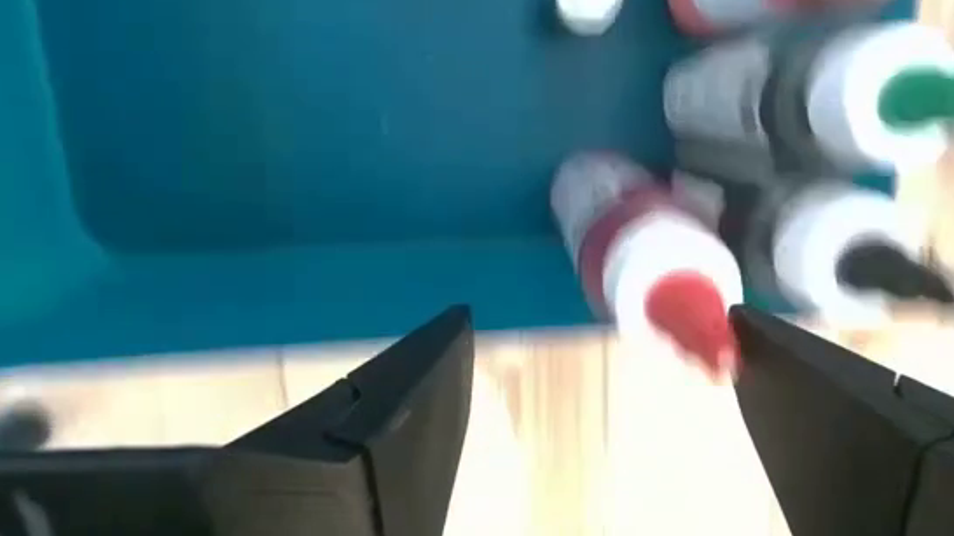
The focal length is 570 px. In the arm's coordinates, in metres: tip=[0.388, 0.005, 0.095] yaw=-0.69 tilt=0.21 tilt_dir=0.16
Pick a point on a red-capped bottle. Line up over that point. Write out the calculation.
Red-capped bottle: at (659, 276)
Where the gripper would land: (570, 274)
Error right in the image: about 0.014 m
Error up in the image: about 0.006 m
Image right, in the arm's axes = (cos(yaw), sin(yaw)) = (cos(-0.69), sin(-0.69)) = (0.771, -0.637)
Image up, in the arm's axes = (-sin(yaw), cos(yaw)) = (0.637, 0.771)
Move = error right * image right + error up * image up = 0.014 * (0.771, -0.637) + 0.006 * (0.637, 0.771) = (0.015, -0.004) m
Target = tip + move = (0.388, 0.005) + (0.015, -0.004) = (0.403, 0.001) m
Length of the move = sqrt(0.015^2 + (-0.004)^2) = 0.016 m
Lined up to begin with (within 0.02 m)? 0.016 < 0.02, so yes
